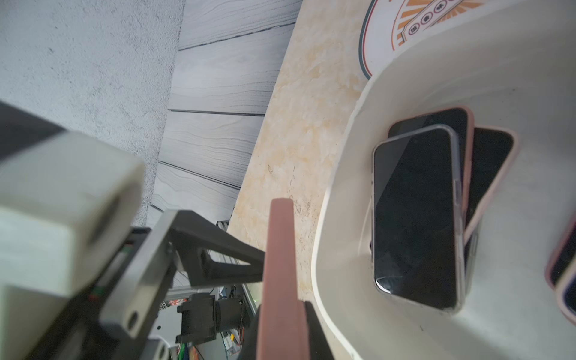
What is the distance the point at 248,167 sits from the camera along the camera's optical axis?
58.2cm

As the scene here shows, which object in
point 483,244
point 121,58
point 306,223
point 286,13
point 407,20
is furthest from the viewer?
point 286,13

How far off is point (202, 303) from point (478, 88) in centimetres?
51.7

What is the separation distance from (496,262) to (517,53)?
0.515ft

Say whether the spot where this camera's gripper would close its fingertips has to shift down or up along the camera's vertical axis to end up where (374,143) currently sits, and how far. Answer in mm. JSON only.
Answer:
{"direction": "up", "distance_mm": 94}

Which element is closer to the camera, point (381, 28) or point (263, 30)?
point (381, 28)

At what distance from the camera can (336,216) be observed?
0.223m

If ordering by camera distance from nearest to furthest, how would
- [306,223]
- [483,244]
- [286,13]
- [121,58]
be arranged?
[483,244], [306,223], [121,58], [286,13]

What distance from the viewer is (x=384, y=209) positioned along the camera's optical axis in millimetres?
219

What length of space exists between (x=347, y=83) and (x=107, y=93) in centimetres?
51.0

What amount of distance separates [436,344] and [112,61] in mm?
683

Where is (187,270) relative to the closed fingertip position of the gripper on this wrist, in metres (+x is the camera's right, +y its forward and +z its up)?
(-0.070, 0.050, -0.005)

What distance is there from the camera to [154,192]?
1.864 feet

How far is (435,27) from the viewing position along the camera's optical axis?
0.164 meters

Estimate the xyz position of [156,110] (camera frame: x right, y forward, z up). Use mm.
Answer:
(-314, 493, 177)

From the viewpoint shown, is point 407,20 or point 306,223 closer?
point 407,20

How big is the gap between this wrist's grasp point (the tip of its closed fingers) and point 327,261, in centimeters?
13.9

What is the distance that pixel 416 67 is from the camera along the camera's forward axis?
185 mm

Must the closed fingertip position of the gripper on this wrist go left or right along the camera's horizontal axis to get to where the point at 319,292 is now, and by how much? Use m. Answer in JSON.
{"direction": "right", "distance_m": 0.037}

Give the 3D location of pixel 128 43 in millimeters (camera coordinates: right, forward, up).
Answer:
(-331, 428, 287)

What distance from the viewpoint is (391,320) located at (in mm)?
215

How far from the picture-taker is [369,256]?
0.252 metres

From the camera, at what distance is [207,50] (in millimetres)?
475

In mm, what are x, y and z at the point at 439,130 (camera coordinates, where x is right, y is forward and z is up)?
(144, 188, 50)

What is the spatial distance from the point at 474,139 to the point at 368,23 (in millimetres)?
237

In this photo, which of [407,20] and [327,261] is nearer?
[327,261]

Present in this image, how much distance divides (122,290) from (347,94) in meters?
0.348
